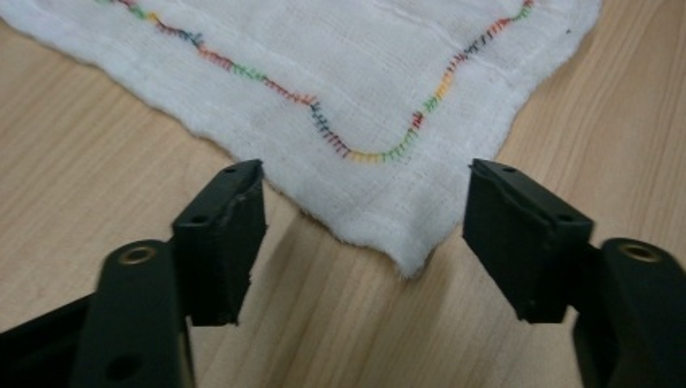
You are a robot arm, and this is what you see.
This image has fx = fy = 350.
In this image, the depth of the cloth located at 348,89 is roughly 5.4 in.
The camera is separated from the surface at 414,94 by 5.4 in.
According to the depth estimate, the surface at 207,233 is 2.7 in from the camera.
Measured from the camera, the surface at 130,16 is 5.8 in away.
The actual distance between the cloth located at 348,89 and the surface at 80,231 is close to 4.2 in.
